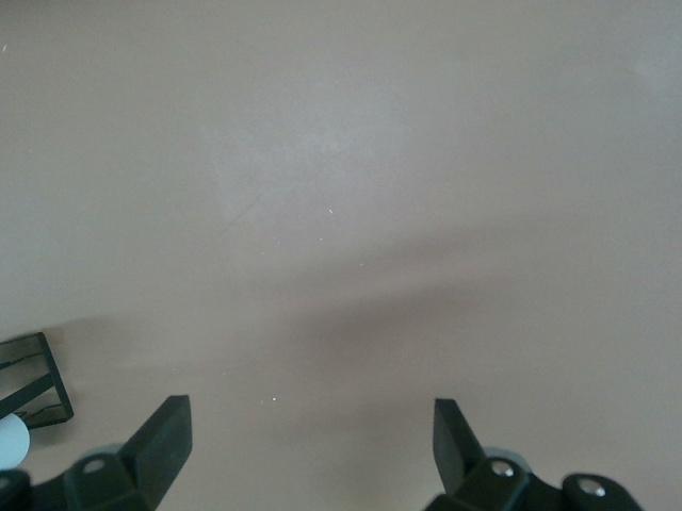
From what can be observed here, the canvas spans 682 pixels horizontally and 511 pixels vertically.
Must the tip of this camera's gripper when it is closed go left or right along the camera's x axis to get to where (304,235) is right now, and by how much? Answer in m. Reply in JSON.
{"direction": "left", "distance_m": 0.041}

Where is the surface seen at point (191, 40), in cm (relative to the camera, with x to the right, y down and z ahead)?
(-18.9, -26.8, 50.6)

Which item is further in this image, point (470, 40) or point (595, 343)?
point (595, 343)

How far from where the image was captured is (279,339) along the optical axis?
22.17 inches

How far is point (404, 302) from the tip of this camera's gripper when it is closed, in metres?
0.40

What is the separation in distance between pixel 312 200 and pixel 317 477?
39.8 centimetres

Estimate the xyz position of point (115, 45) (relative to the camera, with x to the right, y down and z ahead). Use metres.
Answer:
(-0.283, -0.263, 0.507)

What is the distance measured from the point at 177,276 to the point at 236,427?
0.23m

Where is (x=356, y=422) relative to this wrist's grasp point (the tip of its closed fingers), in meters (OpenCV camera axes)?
(0.029, 0.174, 0.417)

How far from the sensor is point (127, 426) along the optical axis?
0.58 meters

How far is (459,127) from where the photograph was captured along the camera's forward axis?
520mm

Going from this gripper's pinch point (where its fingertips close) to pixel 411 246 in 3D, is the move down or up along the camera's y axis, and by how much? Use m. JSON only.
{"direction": "up", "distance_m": 0.074}

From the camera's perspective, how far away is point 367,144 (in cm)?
52.3

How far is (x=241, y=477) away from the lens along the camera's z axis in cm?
59.6

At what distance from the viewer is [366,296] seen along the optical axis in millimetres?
553

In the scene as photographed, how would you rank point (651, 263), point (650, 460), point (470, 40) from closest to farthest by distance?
1. point (470, 40)
2. point (651, 263)
3. point (650, 460)

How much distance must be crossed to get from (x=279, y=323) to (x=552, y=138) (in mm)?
428

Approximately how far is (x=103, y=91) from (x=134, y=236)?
18.7 cm

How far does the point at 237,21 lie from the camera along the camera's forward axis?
19.78 inches

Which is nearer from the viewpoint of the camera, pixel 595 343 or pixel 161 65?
pixel 161 65

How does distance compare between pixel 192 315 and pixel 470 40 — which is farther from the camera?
pixel 192 315

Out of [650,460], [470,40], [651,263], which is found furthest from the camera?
[650,460]

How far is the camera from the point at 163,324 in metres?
0.56

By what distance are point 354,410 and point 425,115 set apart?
409 millimetres

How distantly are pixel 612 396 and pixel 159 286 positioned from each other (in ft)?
2.12

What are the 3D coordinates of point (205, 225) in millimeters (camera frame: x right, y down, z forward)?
(-182, -42, 540)

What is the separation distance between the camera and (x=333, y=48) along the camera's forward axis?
0.51m
